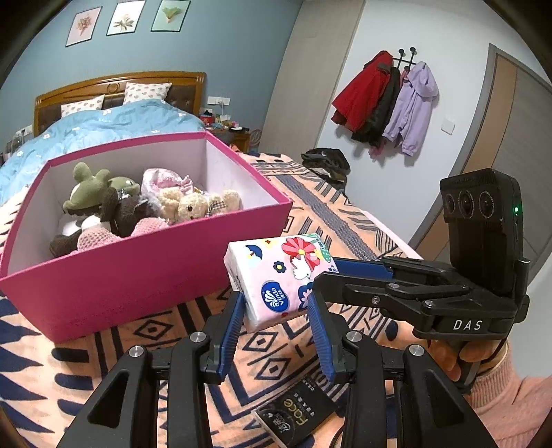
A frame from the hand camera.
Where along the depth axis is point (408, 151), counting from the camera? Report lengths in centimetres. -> 108.8cm
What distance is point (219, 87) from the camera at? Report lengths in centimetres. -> 168.1cm
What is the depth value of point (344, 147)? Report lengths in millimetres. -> 1567mm
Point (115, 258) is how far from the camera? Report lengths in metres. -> 0.117m
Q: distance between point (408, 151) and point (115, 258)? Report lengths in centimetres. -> 148.9cm
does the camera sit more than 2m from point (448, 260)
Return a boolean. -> false
